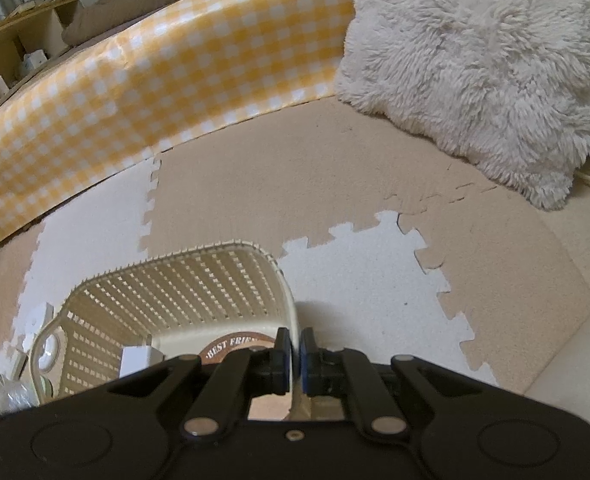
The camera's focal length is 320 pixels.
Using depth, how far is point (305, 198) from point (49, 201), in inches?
Roughly 20.3 in.
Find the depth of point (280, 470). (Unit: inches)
Close to 1.7 in.
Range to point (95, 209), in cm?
I'd say 45.7 cm.
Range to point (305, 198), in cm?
Approximately 35.0 cm.
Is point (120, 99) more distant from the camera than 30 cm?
Yes.
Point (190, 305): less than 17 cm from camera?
No.
